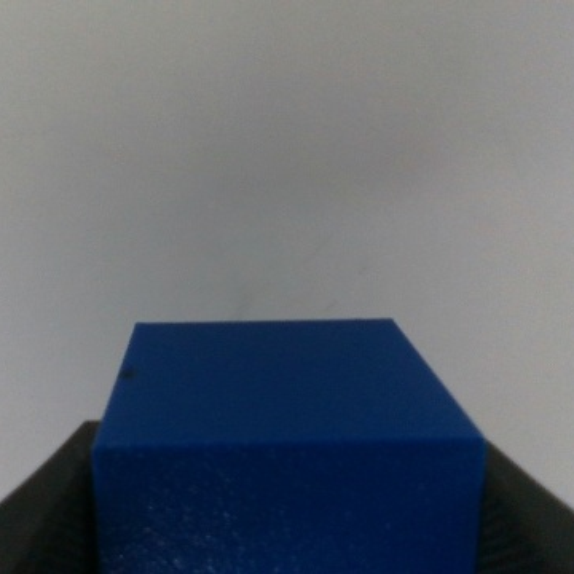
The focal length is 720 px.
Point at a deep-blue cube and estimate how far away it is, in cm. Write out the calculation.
Pixel: (290, 440)
Opposite edges: (94, 446), (483, 446)
Apparent size = 483 - 94 = 389 px
Physical size ~ 5.3 cm
Distance from the camera = focal length * physical size / apparent size = 720 * 5.3 / 389 = 9.8 cm
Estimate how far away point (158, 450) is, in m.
0.094
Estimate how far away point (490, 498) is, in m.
0.094
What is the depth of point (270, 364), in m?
0.121
